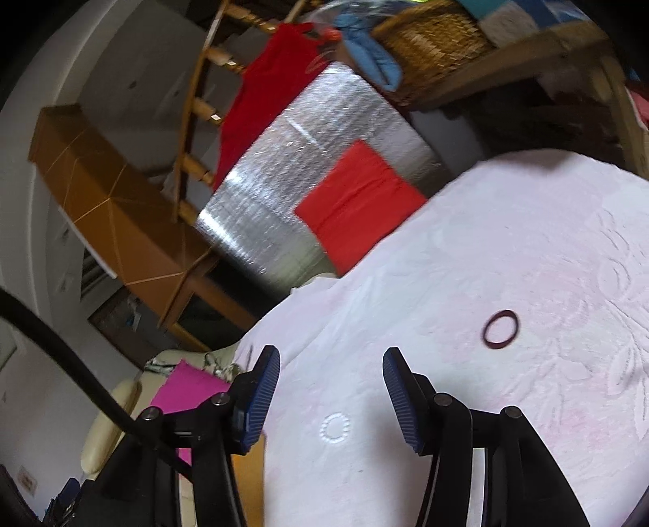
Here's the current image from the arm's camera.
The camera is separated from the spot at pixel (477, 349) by 265 millimeters.
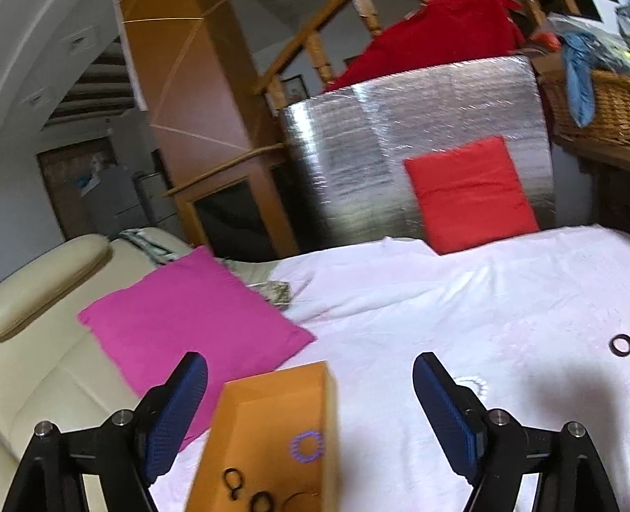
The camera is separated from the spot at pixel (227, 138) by 954 millimeters.
